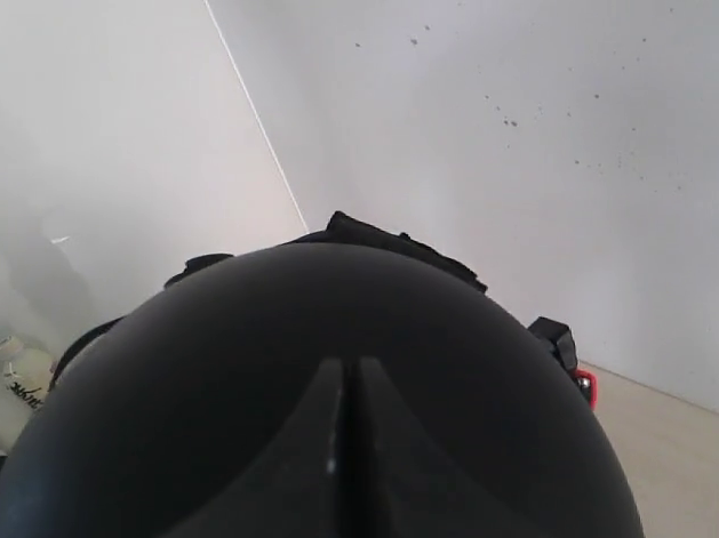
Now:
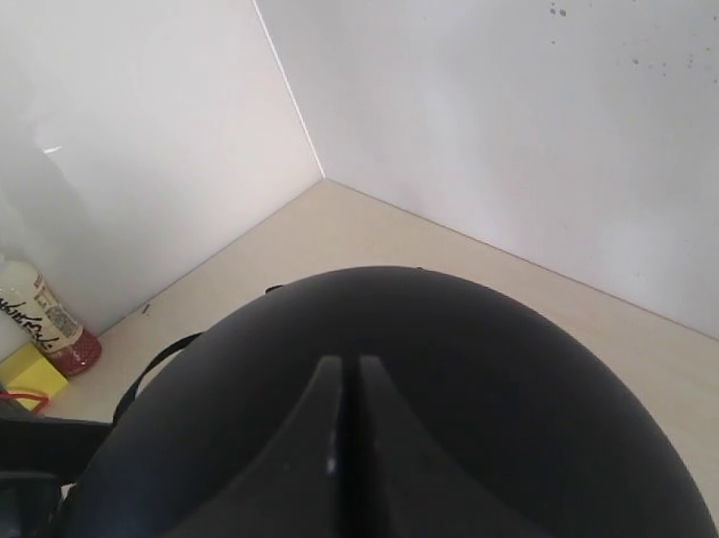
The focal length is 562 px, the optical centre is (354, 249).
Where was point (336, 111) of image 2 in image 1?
[330, 202]
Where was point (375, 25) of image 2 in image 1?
[362, 132]
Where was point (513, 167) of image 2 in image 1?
[489, 250]
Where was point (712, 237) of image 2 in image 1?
[663, 309]
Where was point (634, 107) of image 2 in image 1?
[583, 201]
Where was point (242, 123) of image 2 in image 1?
[245, 215]
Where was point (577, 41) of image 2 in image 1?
[530, 148]
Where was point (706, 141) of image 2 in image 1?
[645, 228]
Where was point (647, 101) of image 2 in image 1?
[592, 196]
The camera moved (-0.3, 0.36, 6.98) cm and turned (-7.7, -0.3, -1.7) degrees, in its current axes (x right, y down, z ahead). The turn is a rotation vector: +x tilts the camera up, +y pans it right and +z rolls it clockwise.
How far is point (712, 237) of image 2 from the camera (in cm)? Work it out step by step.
Match in image 1: (663, 309)
Lens distortion: small
Without the rotation = (663, 309) rotated by (7.7, 0.3, 1.7) degrees = (664, 242)
Shift in x = 664 - 712 = -48 px
Pixels from centre = 664 - 354 = 310 px
Depth = (focal length × move right - pixels from centre × move ahead) / shift = (562 × (-0.3) - 310 × 6.98) / (-48) = (-168.6 - 2163.8) / (-48) = -2332.4 / (-48) = 48.6 cm
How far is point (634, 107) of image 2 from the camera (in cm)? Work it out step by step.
Match in image 1: (583, 201)
Lens distortion: small
Without the rotation = (583, 201) rotated by (7.7, 0.3, 1.7) degrees = (594, 130)
Shift in x = 594 - 634 = -40 px
Pixels from centre = 594 - 354 = 240 px
Depth = (focal length × move right - pixels from centre × move ahead) / shift = (562 × (-0.3) - 240 × 6.98) / (-40) = (-168.6 - 1675.2) / (-40) = -1843.8 / (-40) = 46.1 cm
